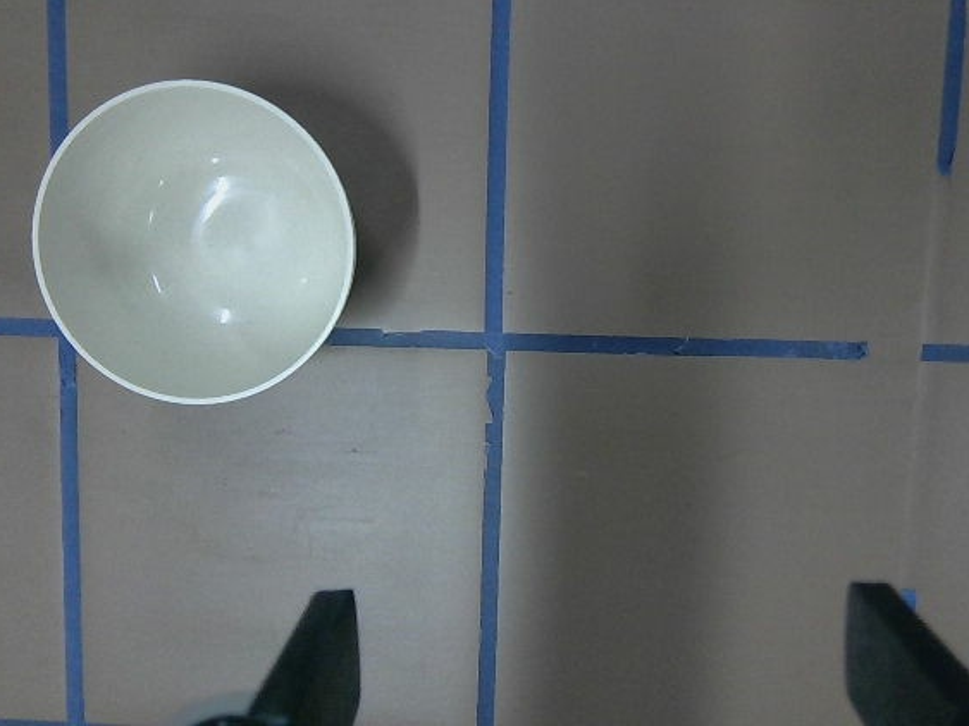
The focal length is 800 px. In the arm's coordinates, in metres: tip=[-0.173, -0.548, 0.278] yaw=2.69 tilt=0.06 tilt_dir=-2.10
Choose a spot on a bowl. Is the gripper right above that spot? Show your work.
Bowl: at (195, 226)
Spot straight below the gripper: (559, 390)
Error right in the picture ≈ -0.199 m
Error up in the picture ≈ 0.096 m
Picture right, in the arm's axes = (cos(yaw), sin(yaw)) = (cos(2.69), sin(2.69)) = (-0.900, 0.436)
Picture up, in the arm's axes = (-sin(yaw), cos(yaw)) = (-0.436, -0.900)
Move = error right · picture right + error up · picture up = -0.199 · (-0.900, 0.436) + 0.096 · (-0.436, -0.900) = (0.137, -0.173) m
Goal = tip + move = (-0.173, -0.548) + (0.137, -0.173) = (-0.036, -0.721) m
Length of the move = √(0.137² + (-0.173)²) = 0.221 m
Lined up (within 0.02 m)? 0.221 ≥ 0.02, so no
